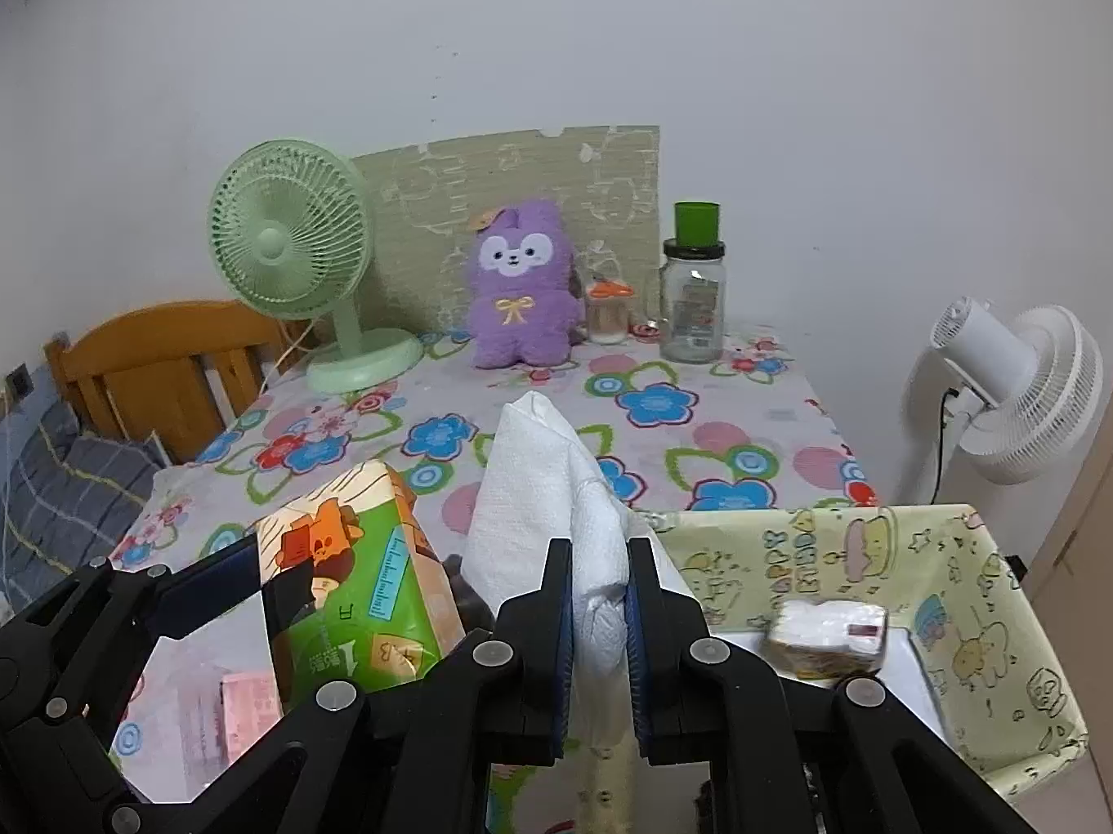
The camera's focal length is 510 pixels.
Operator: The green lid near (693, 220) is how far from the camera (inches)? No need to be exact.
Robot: 21 in
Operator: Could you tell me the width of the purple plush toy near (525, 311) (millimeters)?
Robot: 124 mm
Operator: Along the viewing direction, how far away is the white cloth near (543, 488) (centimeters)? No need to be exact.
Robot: 14 cm
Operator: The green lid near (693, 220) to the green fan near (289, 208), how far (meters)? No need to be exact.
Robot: 0.44 m
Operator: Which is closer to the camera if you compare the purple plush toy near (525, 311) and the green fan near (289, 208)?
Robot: the green fan
